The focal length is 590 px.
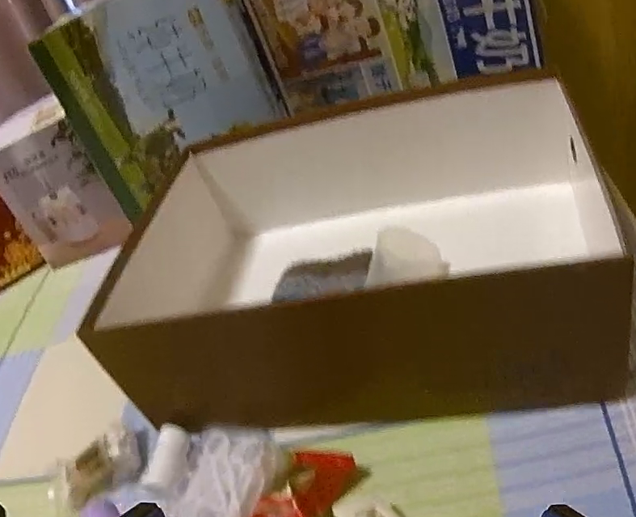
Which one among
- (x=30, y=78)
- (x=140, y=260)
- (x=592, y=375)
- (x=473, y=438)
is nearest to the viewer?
(x=592, y=375)

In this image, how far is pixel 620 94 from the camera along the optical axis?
70.2cm

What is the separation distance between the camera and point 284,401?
1.277 ft

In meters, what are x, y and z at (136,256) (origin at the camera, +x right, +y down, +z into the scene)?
(-0.142, -0.005, 0.463)

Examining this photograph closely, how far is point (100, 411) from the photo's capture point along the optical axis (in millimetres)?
496

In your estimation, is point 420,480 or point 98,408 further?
point 98,408

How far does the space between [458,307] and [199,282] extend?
29.5 centimetres

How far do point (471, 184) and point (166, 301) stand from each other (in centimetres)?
28.7

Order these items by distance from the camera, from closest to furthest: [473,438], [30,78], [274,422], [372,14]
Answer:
1. [473,438]
2. [274,422]
3. [372,14]
4. [30,78]

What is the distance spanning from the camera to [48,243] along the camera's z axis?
2.306 feet

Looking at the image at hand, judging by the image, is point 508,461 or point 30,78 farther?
point 30,78

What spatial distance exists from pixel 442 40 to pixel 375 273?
28.0 centimetres

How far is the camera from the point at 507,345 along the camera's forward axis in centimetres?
32.0

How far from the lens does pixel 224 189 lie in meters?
0.587

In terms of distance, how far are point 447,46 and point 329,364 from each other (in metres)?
0.386

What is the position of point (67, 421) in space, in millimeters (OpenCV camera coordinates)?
(-230, 139, 502)

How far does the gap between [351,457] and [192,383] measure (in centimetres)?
11.7

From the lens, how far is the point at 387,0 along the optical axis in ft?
1.853

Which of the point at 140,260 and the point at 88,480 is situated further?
the point at 140,260

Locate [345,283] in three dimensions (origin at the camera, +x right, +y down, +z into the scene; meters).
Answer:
(0.021, 0.019, 0.466)

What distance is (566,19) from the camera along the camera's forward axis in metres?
0.647

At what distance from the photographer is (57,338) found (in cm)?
61.0

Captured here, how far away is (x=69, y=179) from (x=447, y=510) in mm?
541
